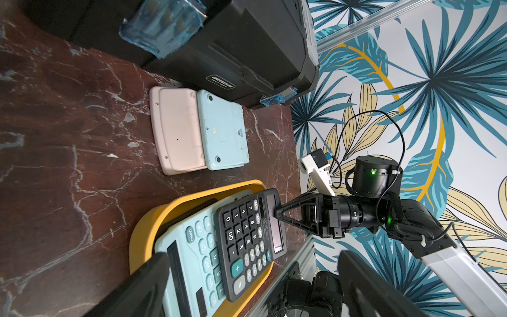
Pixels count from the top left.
<question>how far to the light blue calculator at (194, 294) from gripper tips in each direction</question>
<answer>left 6.7 centimeters, down 13.2 centimeters, forward 5.1 centimeters</answer>
